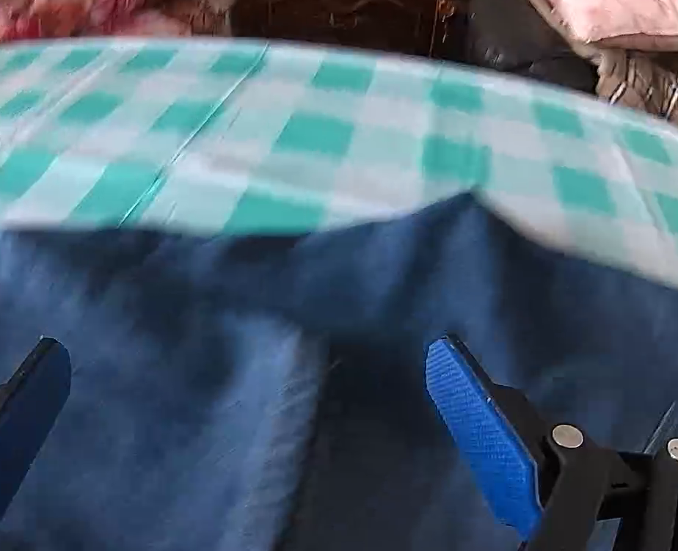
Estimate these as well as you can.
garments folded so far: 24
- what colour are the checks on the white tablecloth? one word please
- green
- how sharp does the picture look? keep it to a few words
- a bit soft and blurry
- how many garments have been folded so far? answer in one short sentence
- 24 garments have been folded so far.
- Need the closer of pixel (288,135) and pixel (560,276) to the camera. Use a full sentence.
- Between pixel (288,135) and pixel (560,276), the one more in the foreground is pixel (560,276).
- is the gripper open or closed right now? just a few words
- it's open
- Guess how far pixel (422,540) is from the lens. Use a full sentence.
- The scene depth at pixel (422,540) is 16.5 centimetres.
- Which is farther from the spot the photo was taken from, the table at (321,119) or the jeans at (138,318)? Use a full sentence.
- Seen from the camera, of the table at (321,119) and the jeans at (138,318) the further one is the table.
